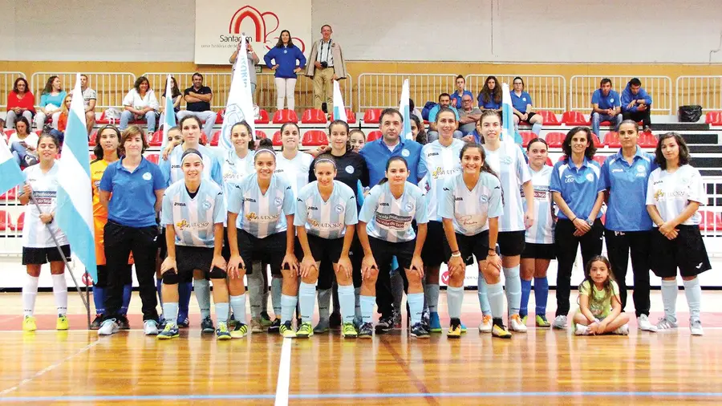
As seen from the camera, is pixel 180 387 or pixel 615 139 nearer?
pixel 180 387

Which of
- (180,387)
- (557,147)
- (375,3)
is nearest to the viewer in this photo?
(180,387)

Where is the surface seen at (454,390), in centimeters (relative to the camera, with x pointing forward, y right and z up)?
(407, 51, -102)

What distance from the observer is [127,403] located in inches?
150

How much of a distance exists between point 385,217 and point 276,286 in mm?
1199

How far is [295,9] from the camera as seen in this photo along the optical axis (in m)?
17.0

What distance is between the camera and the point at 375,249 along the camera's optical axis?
6.25 meters

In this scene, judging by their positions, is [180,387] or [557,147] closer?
[180,387]

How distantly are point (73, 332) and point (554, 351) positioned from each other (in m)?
4.09

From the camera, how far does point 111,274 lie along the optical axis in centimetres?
646

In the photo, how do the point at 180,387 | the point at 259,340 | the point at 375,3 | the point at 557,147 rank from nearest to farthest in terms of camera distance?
1. the point at 180,387
2. the point at 259,340
3. the point at 557,147
4. the point at 375,3

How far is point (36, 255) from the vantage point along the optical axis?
693 centimetres

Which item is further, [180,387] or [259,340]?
[259,340]

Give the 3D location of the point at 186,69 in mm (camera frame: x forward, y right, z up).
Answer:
(17250, -4031, 3086)

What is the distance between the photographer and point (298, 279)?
625 cm

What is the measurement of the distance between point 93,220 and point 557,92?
1300 cm

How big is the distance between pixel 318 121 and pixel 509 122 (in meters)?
8.35

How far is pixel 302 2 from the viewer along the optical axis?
671 inches

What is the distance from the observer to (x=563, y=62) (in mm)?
17609

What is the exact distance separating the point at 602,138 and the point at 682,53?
4035 mm

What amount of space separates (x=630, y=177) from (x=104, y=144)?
15.8 feet

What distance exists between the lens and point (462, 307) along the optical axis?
8555 mm

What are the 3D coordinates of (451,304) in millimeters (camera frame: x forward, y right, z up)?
(6164, 745, -838)
